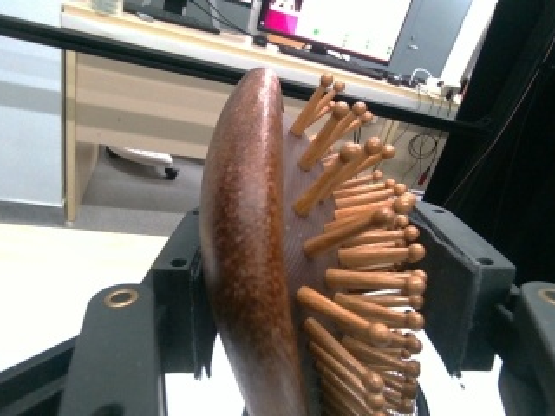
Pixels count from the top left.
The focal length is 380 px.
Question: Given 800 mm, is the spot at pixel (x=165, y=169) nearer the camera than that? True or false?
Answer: false

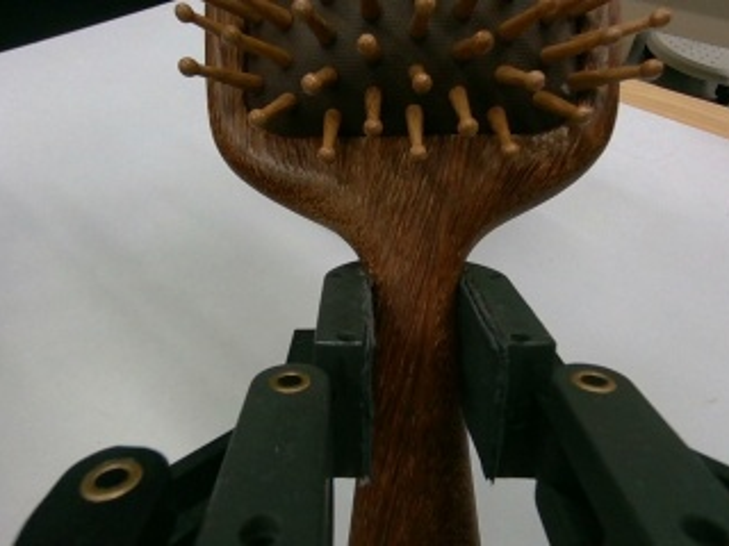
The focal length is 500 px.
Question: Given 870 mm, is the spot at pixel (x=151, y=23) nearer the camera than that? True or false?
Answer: true

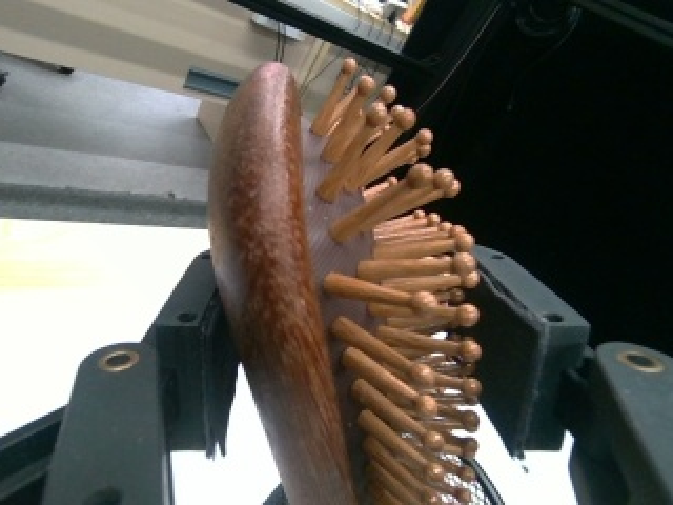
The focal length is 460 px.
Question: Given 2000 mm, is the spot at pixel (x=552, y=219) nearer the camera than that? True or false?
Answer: true

